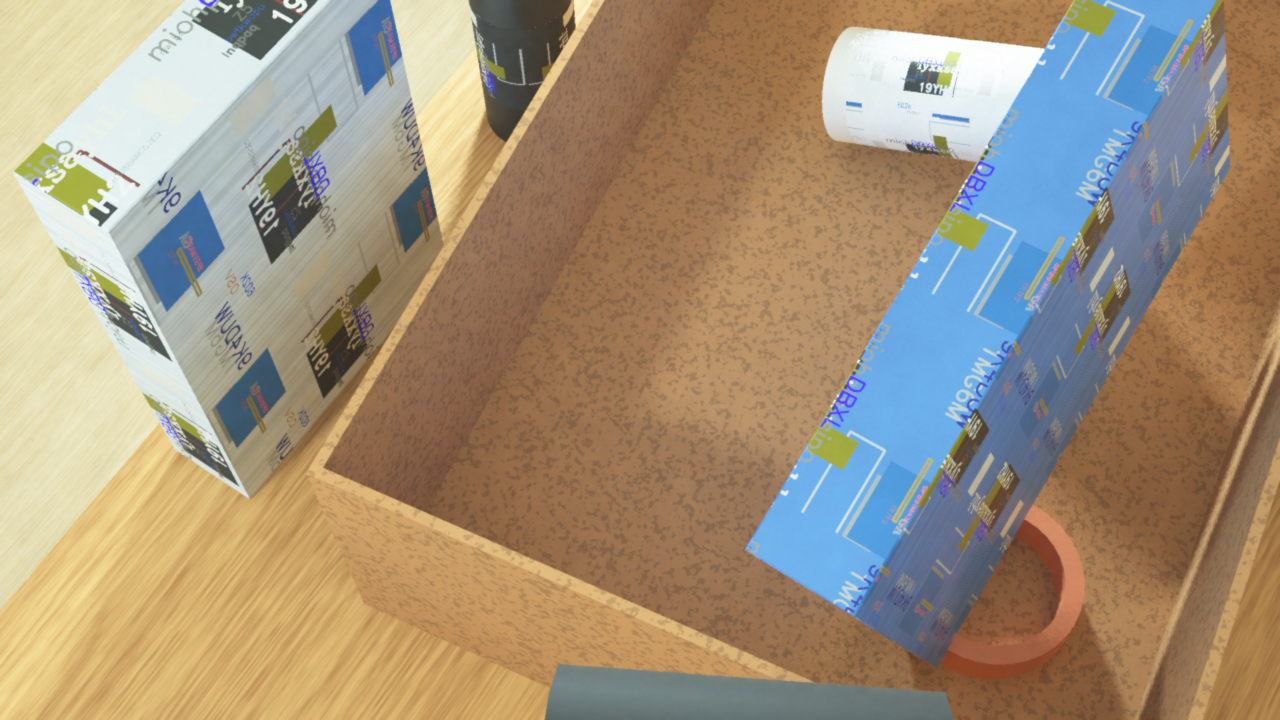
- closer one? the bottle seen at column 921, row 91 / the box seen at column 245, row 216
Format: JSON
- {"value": "box"}
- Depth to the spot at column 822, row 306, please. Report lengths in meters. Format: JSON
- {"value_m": 1.023}
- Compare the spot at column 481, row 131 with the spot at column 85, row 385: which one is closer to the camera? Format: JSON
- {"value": "spot at column 481, row 131"}
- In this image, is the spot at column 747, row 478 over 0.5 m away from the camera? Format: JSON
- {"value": true}
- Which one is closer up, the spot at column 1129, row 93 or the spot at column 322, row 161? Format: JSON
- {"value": "spot at column 1129, row 93"}
